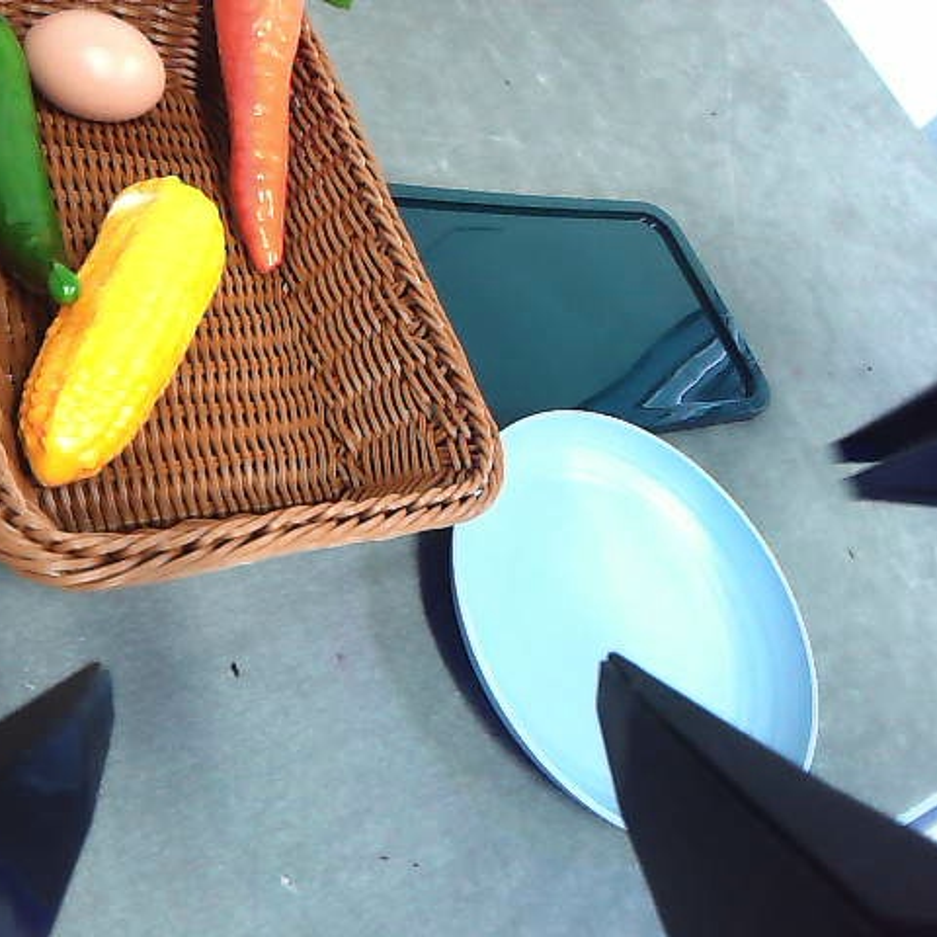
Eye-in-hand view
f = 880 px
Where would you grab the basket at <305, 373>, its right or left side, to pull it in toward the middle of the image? right
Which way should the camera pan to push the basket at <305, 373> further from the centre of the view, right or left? right
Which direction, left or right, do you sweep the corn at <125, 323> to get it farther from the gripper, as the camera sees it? left
